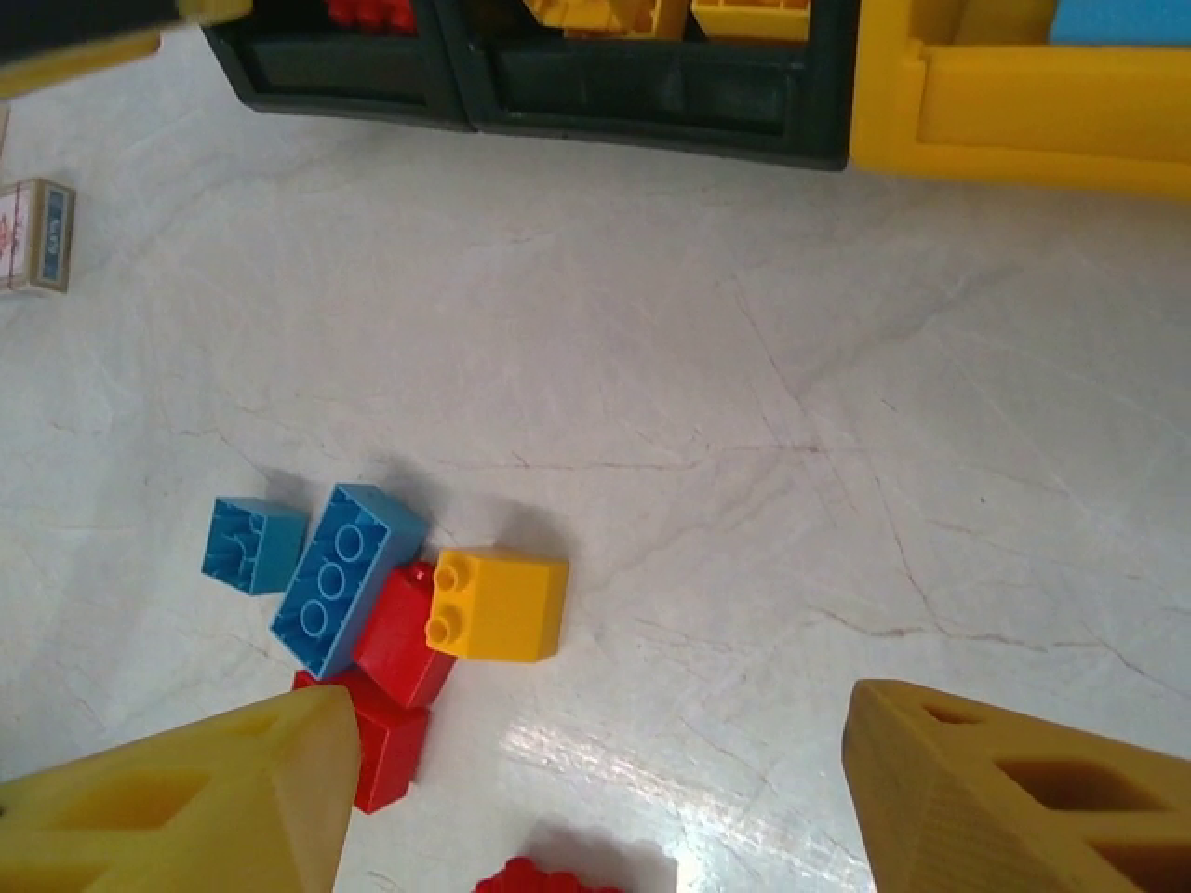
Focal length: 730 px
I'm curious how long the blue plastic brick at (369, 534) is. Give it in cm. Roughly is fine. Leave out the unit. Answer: 7
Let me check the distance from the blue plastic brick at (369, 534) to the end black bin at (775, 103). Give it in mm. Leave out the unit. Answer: 186
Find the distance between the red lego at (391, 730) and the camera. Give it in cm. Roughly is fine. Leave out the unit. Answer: 24
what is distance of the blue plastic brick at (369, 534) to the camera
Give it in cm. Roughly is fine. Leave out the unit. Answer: 26
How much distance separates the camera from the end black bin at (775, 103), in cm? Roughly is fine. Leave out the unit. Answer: 18
